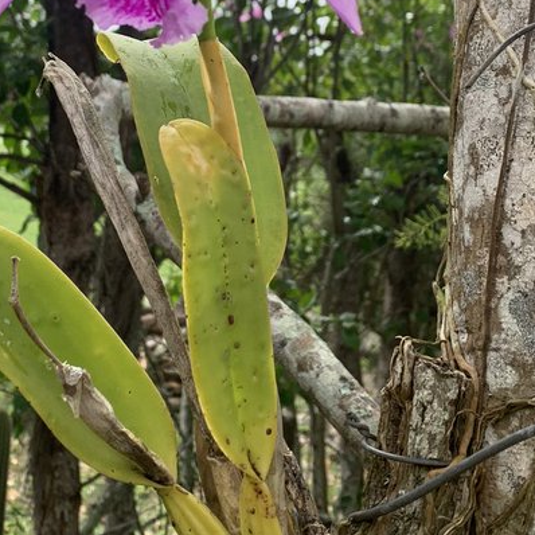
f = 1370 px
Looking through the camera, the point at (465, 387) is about 636 mm away.
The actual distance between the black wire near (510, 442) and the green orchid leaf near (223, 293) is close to 132 mm.
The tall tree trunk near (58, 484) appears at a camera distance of 1806 mm.
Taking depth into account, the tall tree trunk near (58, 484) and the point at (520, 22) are 1293 mm apart.
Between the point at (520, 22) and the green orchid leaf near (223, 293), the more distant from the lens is the point at (520, 22).
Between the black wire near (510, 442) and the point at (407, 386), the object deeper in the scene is the point at (407, 386).
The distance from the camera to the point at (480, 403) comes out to 634 mm.
